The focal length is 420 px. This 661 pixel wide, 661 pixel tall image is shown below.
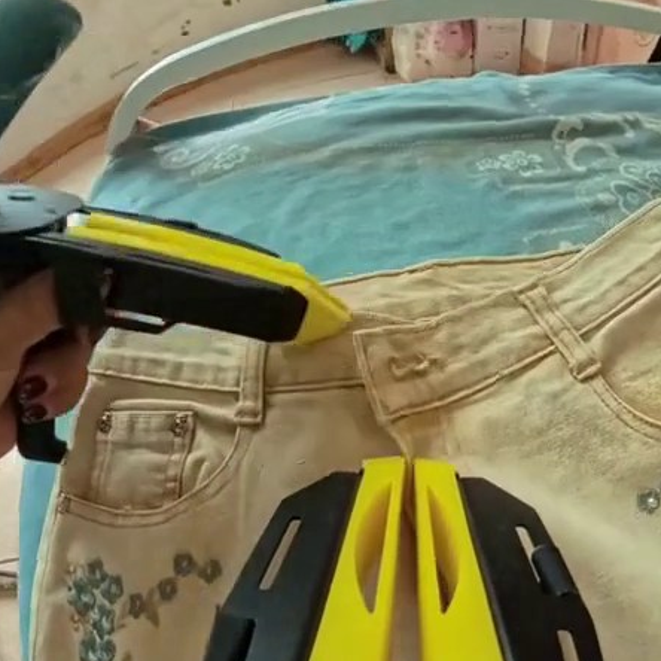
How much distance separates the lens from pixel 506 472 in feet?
0.501

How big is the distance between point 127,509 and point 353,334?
5.66 inches

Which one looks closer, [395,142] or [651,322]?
[651,322]

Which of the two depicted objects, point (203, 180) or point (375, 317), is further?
point (203, 180)

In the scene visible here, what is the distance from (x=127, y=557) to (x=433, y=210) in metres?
0.264

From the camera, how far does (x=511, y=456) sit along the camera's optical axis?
15.7 cm

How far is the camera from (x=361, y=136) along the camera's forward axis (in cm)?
33.4

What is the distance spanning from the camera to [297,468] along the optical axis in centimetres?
17.7

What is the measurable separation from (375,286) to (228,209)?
14.8cm

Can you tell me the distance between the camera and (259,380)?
0.208 meters

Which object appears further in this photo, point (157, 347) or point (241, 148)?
point (241, 148)

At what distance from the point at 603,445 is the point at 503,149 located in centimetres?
23.6

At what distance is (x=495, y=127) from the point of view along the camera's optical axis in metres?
0.309

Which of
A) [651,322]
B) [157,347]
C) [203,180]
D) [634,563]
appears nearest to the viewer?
[634,563]

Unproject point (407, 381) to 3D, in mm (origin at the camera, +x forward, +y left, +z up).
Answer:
(187, -34, -22)

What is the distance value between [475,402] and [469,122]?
0.822ft

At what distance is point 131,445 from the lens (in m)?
0.207

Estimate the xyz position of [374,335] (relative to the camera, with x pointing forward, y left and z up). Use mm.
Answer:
(203, -21, -2)

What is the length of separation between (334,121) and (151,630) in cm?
38.1

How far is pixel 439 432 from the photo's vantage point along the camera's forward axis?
17.3 cm

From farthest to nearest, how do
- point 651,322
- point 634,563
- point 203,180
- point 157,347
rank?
point 203,180 > point 157,347 > point 651,322 > point 634,563

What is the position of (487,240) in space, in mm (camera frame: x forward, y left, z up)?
(243, -90, 58)

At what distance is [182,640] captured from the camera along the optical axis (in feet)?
0.476
